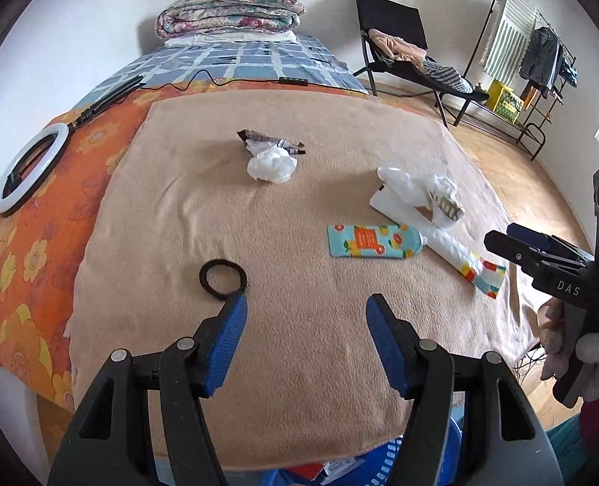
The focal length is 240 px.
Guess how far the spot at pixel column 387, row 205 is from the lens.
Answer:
25.4 cm.
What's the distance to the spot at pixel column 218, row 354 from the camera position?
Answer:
7.6 cm, roughly.
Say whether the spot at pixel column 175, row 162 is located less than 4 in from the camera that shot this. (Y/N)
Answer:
N.
